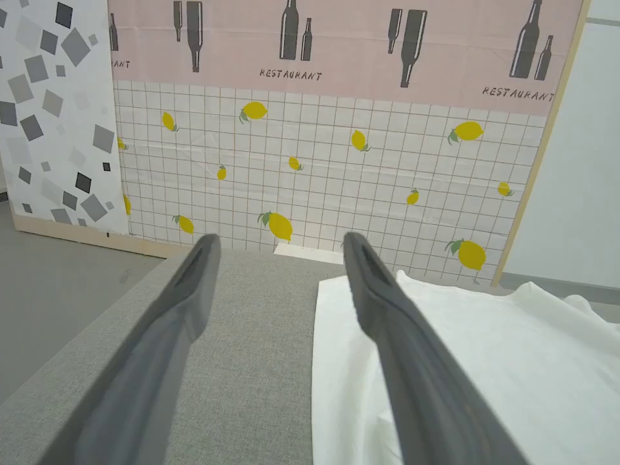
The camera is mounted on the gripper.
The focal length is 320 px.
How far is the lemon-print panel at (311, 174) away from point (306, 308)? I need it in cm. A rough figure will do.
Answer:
62 centimeters
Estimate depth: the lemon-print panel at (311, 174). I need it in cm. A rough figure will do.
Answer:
96 centimeters
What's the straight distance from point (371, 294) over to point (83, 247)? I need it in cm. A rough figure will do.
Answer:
139 centimeters
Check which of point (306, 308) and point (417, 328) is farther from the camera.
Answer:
point (306, 308)
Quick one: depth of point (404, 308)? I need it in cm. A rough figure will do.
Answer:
9 centimeters
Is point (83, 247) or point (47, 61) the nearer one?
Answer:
point (47, 61)
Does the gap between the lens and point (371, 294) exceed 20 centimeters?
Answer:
no
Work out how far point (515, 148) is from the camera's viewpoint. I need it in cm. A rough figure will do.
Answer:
88 centimeters
